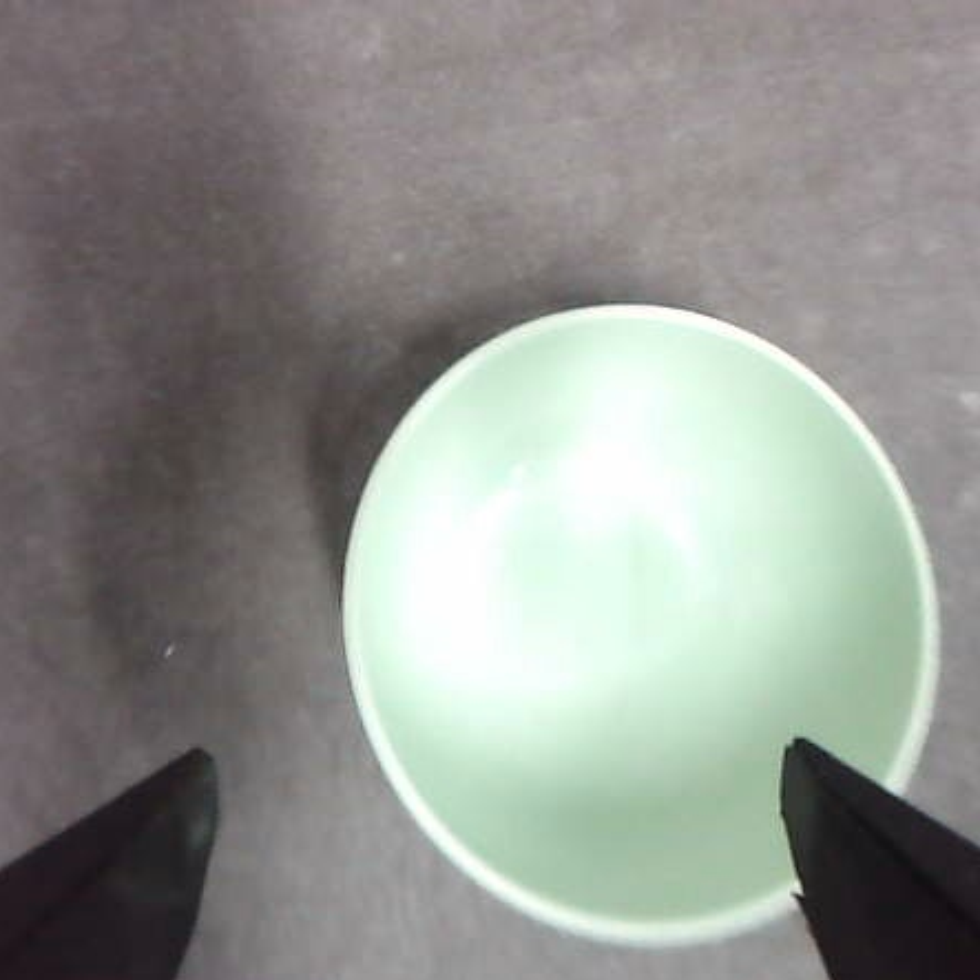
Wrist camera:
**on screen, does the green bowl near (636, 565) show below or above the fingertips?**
above

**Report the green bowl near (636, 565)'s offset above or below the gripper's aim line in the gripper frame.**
down by 33 millimetres

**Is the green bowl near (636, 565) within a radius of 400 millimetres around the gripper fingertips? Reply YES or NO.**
YES

